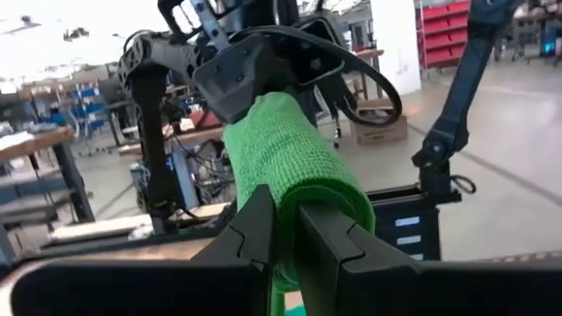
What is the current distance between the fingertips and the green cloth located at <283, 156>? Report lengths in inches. 0.6 inches
